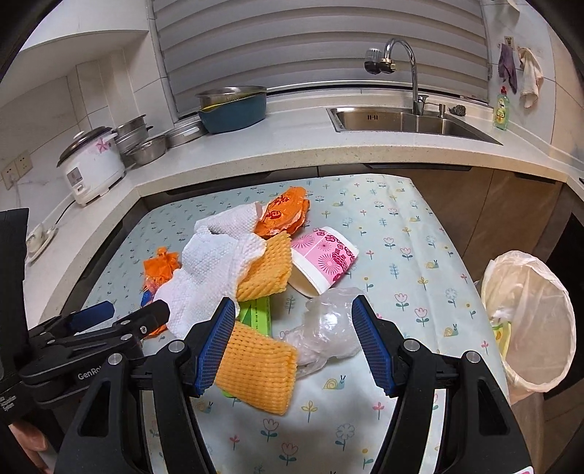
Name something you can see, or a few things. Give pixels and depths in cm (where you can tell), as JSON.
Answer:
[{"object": "L-shaped counter", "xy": [292, 145], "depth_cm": 47.3}, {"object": "pink paper cup", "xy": [324, 259], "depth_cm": 25.5}, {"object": "lined trash bin", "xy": [529, 321]}, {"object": "crumpled clear plastic bag", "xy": [324, 328]}, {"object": "dish soap bottle", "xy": [500, 113]}, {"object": "netting", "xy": [255, 364], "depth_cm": 16.6}]

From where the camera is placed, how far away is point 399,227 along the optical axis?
0.321m

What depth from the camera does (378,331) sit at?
3.40 inches

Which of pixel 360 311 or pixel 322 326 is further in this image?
pixel 322 326

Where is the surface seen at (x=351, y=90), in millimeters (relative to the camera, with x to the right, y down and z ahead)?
(252, -674, 795)

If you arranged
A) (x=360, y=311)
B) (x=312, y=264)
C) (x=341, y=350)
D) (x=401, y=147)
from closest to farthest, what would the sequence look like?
(x=360, y=311) → (x=341, y=350) → (x=312, y=264) → (x=401, y=147)

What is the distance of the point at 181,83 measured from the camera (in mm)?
794

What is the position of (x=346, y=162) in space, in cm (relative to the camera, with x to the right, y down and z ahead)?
(11.4, -17.8, 45.4)

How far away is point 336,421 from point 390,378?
138mm

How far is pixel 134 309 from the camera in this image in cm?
27.9

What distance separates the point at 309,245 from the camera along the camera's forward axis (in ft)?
0.879

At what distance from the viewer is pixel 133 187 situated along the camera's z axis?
0.508 metres

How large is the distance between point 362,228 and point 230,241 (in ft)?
0.636

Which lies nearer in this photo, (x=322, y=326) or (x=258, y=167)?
(x=322, y=326)

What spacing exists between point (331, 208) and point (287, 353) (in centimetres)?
27.6

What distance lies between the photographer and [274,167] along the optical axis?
47.3 cm

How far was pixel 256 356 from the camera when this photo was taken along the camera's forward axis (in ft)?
0.553

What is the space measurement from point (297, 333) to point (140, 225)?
1.702ft
